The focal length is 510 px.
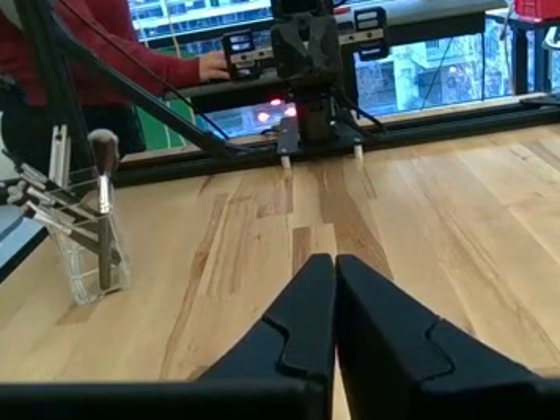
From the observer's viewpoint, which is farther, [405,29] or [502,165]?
[405,29]

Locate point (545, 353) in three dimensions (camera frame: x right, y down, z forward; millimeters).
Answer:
(171, 92, 326)

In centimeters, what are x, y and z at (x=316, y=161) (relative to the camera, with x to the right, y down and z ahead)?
(5.5, -7.2, 74.7)

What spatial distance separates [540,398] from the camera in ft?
0.122

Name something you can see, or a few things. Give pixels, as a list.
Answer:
- clear holder (82,277)

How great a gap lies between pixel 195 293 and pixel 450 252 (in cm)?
23.4

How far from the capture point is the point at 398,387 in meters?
0.066

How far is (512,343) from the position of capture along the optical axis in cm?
34.0

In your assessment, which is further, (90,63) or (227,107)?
(227,107)

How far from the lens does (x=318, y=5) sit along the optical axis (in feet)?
1.823

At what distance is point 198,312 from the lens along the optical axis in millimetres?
440

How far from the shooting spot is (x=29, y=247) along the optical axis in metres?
0.624

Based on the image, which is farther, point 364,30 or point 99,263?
point 364,30

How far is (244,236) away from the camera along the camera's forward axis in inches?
21.88

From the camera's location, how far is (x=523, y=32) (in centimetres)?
251.8

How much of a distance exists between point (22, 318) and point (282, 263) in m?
0.246

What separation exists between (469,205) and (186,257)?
0.304 metres

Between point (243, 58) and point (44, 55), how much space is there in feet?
0.967
